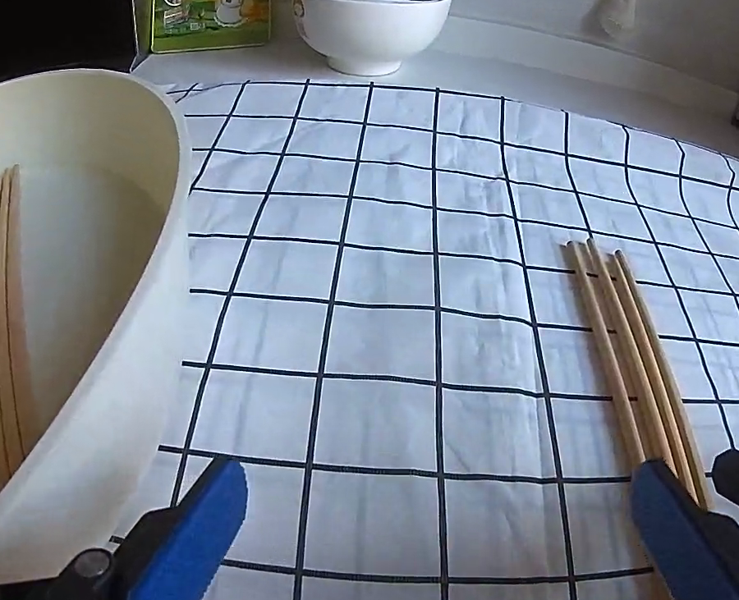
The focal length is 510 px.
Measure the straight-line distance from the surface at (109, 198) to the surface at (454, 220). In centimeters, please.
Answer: 18.5 cm.
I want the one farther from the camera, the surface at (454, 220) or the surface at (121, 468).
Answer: The surface at (454, 220).
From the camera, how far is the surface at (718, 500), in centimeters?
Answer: 16.0 cm.
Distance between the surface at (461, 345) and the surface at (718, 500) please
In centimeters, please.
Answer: 13.3 cm.
